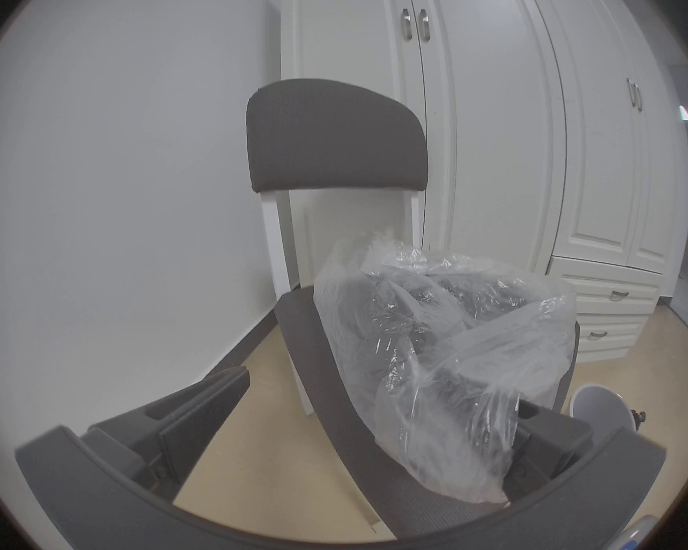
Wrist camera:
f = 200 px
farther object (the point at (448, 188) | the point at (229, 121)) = the point at (229, 121)
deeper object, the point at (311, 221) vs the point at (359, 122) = the point at (311, 221)
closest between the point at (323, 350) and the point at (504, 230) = the point at (323, 350)
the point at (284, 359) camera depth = 73.4 cm
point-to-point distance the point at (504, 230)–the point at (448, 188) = 19.4 cm
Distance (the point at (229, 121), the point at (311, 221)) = 47.2 cm
